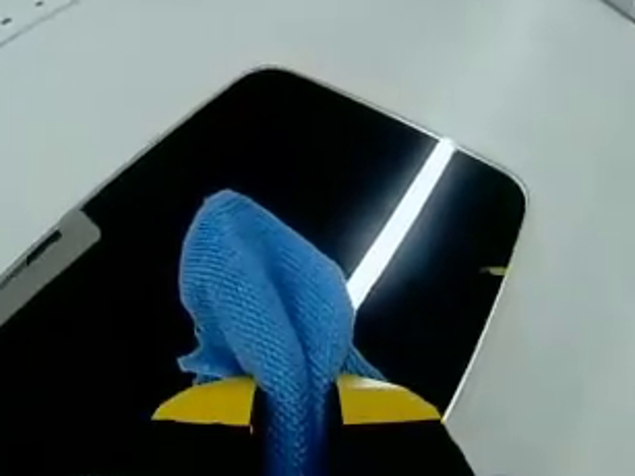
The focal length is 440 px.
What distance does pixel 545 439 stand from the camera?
5.16 inches

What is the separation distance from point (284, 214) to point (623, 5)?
0.503 metres

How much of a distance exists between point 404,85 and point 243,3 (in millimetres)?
139

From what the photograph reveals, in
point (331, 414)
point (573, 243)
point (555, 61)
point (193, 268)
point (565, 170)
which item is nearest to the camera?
point (331, 414)

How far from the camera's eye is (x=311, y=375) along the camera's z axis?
0.352ft

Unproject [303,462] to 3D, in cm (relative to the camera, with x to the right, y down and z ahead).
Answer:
(-0.2, 5.2, 9.2)

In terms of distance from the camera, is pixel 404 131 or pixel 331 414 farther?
pixel 404 131

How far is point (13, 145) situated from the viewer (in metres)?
0.185

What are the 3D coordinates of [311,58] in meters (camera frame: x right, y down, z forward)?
(-0.003, -0.105, 0.243)

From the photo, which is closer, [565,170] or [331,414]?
[331,414]

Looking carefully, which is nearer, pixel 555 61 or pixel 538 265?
pixel 538 265

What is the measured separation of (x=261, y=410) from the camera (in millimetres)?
98

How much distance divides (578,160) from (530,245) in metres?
0.079

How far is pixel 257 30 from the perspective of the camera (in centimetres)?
25.8

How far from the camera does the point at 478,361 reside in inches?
5.83

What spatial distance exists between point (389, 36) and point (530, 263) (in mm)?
178

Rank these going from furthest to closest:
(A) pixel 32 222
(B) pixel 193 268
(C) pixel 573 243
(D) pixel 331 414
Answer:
(C) pixel 573 243, (A) pixel 32 222, (B) pixel 193 268, (D) pixel 331 414

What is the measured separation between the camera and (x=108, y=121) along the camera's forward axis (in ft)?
0.657

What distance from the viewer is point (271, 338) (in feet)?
0.363

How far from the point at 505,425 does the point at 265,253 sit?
103 millimetres

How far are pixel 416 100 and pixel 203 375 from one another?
180mm

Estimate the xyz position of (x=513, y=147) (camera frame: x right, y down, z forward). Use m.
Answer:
(0.106, -0.045, 0.214)

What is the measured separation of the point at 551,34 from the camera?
30.5 centimetres
